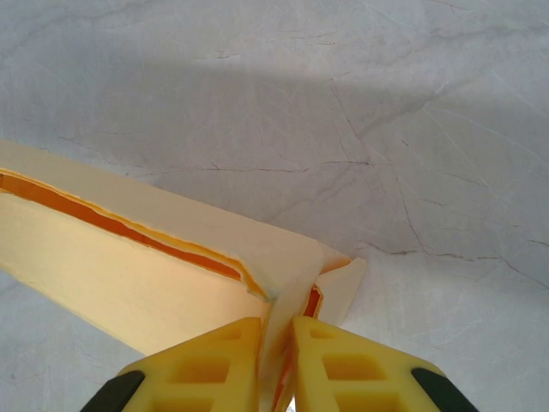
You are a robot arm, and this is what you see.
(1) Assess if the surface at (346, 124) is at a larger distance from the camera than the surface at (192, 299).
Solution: Yes
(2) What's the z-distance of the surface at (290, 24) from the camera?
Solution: Roughly 222 millimetres
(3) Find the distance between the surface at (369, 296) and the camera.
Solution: Roughly 186 millimetres
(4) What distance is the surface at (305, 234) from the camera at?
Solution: Roughly 201 millimetres
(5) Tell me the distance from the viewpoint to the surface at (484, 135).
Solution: Roughly 176 millimetres
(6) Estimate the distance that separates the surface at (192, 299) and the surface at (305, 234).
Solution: Roughly 109 millimetres
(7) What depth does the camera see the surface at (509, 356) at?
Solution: Roughly 161 millimetres
